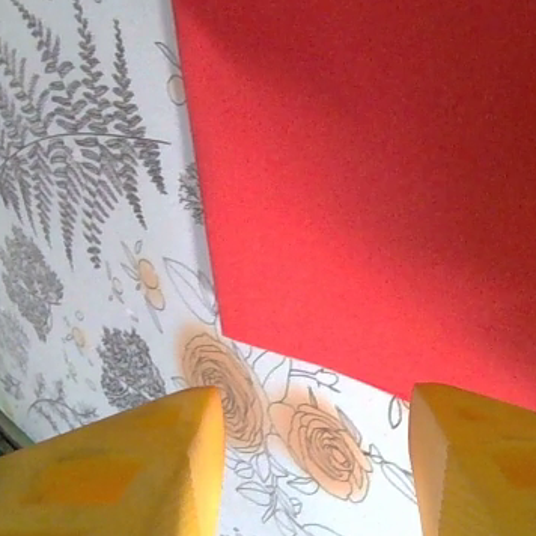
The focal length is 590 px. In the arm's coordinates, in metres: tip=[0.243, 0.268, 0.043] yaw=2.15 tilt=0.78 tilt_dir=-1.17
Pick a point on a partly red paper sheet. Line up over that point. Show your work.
Partly red paper sheet: pixel (393, 3)
Going straight down, the gripper lands at: (430, 335)
Gap right in the picture ≈ -0.009 m
Gap up in the picture ≈ 0.062 m
Picture right, in the arm's axes = (cos(yaw), sin(yaw)) = (cos(2.15), sin(2.15)) = (-0.547, 0.837)
Picture up, in the arm's axes = (-sin(yaw), cos(yaw)) = (-0.837, -0.547)
Move = gap right * picture right + gap up * picture up = -0.009 * (-0.547, 0.837) + 0.062 * (-0.837, -0.547) = (-0.047, -0.041) m
Goal = tip + move = (0.243, 0.268) + (-0.047, -0.041) = (0.196, 0.227) m
Length of the move = sqrt((-0.047)^2 + (-0.041)^2) = 0.062 m
Lined up before moving (within 0.02 m)? 0.062 >= 0.02, so no
